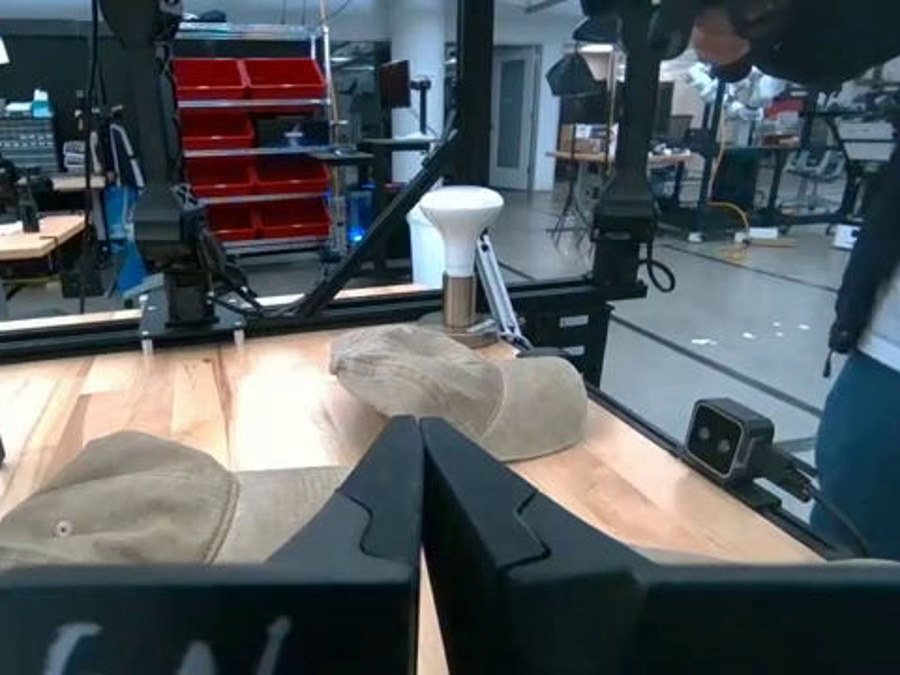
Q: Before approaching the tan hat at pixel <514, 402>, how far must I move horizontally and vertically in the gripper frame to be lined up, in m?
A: right: 0.106 m, down: 0.154 m
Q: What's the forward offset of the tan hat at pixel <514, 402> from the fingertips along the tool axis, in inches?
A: 13.5 in
